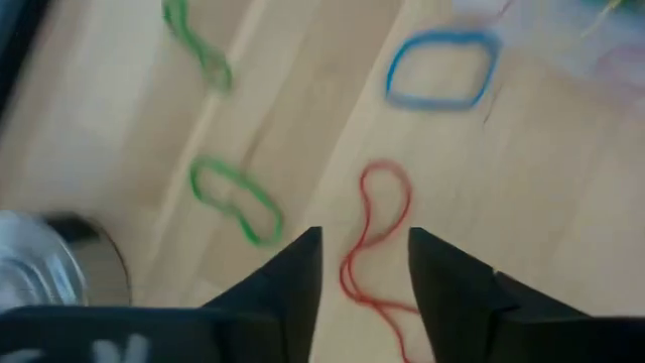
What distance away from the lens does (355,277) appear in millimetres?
200

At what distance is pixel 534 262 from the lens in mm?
185

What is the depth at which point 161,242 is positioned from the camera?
0.220 metres

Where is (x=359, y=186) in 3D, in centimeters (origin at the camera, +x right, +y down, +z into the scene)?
(2.1, 0.1, 20.1)

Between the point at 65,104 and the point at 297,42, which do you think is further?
the point at 65,104

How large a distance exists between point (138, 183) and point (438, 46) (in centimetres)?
21.6

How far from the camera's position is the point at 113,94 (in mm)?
229

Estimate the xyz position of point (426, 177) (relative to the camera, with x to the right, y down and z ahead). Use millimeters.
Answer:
(61, -4, 195)

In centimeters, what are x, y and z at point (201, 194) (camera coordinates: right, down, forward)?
(-8.3, 0.6, 21.7)

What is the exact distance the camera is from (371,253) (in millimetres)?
199

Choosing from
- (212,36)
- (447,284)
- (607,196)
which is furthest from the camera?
(212,36)

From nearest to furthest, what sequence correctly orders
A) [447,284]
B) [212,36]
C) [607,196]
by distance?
[447,284] → [607,196] → [212,36]

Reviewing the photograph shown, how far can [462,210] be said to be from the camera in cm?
19.2

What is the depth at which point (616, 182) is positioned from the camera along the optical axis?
0.590 ft

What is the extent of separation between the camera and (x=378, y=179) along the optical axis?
0.199 m

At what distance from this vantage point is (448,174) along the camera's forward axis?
0.634 ft

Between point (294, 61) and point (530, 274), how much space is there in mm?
191

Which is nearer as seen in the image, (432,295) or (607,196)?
(432,295)

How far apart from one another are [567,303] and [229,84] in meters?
0.243

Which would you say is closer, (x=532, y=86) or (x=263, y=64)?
(x=532, y=86)

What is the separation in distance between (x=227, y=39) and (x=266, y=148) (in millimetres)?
79

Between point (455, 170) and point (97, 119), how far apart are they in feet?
0.805

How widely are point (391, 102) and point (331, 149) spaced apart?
4.7 centimetres
